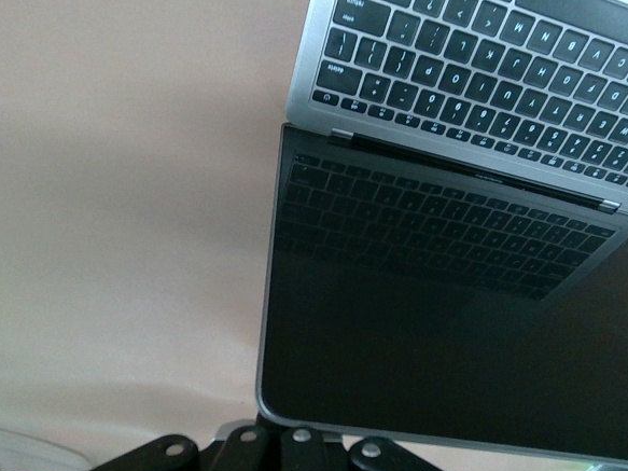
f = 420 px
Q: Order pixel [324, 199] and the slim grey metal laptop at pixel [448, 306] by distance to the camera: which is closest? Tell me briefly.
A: That's the slim grey metal laptop at pixel [448, 306].
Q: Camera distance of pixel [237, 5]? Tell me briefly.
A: Close to 0.243 metres.
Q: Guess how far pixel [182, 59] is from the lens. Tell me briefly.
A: Estimated at 0.256 metres.
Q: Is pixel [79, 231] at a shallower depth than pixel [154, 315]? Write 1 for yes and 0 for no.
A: 1
